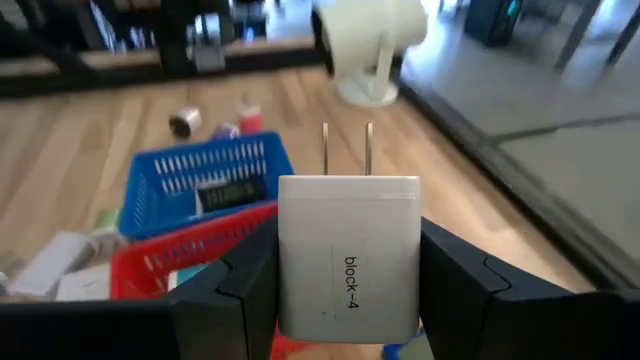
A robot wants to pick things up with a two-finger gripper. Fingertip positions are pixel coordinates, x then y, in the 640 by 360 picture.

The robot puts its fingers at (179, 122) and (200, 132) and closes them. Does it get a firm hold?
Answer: Yes

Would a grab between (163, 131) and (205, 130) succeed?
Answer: Yes

